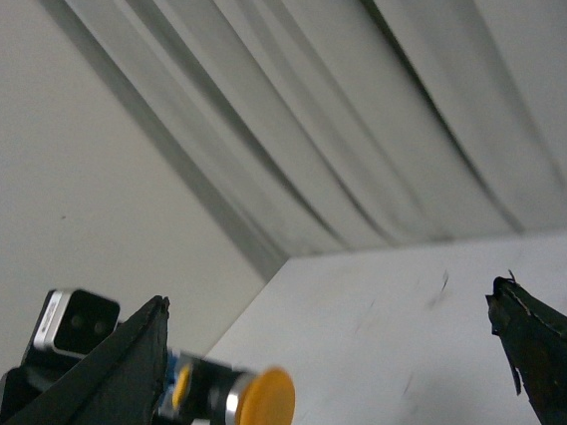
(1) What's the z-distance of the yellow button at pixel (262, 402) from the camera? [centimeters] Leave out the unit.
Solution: 17.5
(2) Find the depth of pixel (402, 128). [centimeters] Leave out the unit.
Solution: 52.6
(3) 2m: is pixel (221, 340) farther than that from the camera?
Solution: no
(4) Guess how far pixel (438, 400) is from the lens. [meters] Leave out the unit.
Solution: 0.440
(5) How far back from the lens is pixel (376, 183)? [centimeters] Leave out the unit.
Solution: 64.4
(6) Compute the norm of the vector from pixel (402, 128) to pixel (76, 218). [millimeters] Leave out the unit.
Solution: 667
